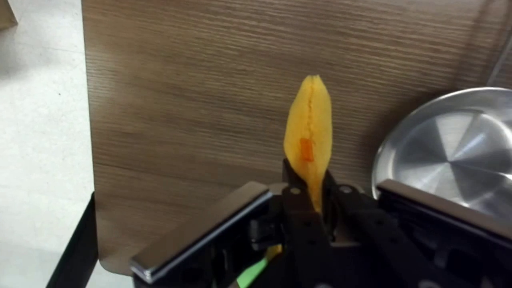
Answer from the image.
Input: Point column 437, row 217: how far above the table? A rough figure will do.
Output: 15 cm
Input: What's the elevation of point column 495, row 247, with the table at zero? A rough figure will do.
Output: 16 cm
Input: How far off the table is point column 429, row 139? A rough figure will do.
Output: 0 cm
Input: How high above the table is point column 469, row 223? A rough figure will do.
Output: 15 cm
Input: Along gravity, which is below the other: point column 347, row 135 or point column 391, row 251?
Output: Point column 347, row 135
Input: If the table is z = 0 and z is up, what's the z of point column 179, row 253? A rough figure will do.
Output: 18 cm
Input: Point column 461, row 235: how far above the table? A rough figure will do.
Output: 15 cm
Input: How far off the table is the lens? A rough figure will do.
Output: 25 cm
